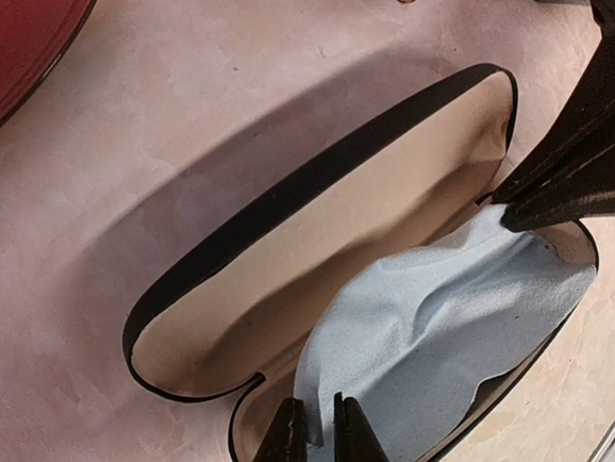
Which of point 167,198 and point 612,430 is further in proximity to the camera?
point 612,430

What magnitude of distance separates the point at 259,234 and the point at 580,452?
0.836 ft

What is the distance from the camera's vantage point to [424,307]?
0.13 meters

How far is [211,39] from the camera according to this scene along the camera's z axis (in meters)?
0.14

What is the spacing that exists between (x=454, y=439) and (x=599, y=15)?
15.2 centimetres

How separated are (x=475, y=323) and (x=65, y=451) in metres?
0.17

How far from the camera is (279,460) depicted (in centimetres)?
6.5

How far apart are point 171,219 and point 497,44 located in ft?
0.61

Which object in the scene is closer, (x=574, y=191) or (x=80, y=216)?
(x=574, y=191)

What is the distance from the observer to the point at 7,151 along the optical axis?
116 mm

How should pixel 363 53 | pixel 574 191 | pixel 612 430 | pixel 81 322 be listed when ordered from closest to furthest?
pixel 574 191 < pixel 81 322 < pixel 363 53 < pixel 612 430

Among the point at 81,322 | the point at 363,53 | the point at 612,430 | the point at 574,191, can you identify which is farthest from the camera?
the point at 612,430

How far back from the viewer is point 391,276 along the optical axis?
12.3 cm

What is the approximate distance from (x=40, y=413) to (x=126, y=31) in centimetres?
16.0

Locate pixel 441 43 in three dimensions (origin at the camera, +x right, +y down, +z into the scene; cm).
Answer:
(6.5, -9.2, 16.1)

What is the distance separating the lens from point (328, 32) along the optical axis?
148mm

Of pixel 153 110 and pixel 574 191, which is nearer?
pixel 574 191

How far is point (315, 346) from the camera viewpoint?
10.8 centimetres

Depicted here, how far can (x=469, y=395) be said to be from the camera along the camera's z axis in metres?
0.11

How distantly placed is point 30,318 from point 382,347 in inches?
5.20

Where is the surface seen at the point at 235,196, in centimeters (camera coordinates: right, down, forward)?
(-2.6, -1.3, 13.5)

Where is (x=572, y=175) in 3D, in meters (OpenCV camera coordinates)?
(0.085, -0.018, 0.099)

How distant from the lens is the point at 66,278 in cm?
11.9
